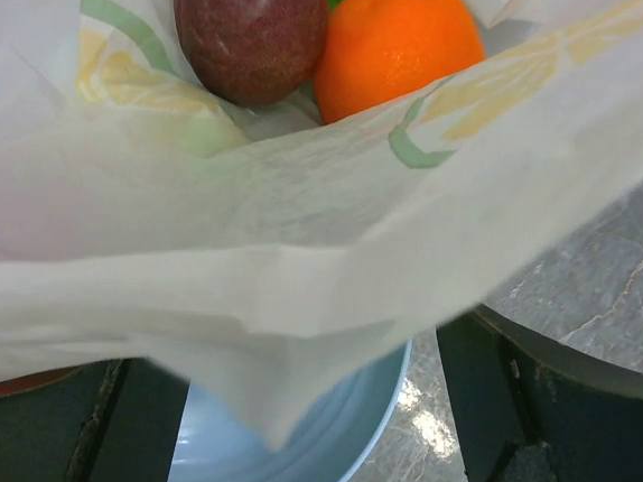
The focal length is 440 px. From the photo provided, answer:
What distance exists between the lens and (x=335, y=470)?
0.187 metres

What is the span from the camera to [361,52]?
16.7 cm

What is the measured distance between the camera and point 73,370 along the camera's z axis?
0.259 ft

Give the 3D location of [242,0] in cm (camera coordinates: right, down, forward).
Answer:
(-2.7, -8.1, 14.7)

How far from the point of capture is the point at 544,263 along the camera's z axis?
9.92 inches

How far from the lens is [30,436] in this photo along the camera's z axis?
6.2 centimetres

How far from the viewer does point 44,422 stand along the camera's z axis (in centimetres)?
6.5

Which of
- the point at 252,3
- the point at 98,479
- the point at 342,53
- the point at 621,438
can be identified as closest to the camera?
the point at 621,438

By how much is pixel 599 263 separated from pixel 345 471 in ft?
0.634

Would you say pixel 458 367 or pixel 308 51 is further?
pixel 308 51

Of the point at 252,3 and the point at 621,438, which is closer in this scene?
the point at 621,438

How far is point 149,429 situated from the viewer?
104 mm

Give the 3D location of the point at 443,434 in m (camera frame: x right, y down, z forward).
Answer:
(0.063, 0.100, 0.224)

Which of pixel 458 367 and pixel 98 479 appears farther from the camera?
pixel 458 367

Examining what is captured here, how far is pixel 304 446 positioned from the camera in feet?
0.661

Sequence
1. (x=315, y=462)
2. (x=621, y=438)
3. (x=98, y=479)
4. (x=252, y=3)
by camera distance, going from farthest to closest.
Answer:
1. (x=315, y=462)
2. (x=252, y=3)
3. (x=98, y=479)
4. (x=621, y=438)

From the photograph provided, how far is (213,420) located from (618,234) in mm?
256

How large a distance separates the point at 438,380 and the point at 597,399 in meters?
0.175

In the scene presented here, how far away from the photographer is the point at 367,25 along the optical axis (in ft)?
0.551

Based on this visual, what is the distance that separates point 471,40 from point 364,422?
6.55 inches

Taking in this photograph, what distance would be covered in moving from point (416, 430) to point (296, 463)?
0.212 feet

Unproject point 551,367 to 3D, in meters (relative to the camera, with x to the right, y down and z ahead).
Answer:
(0.043, 0.023, 0.081)

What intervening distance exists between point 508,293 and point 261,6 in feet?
0.626
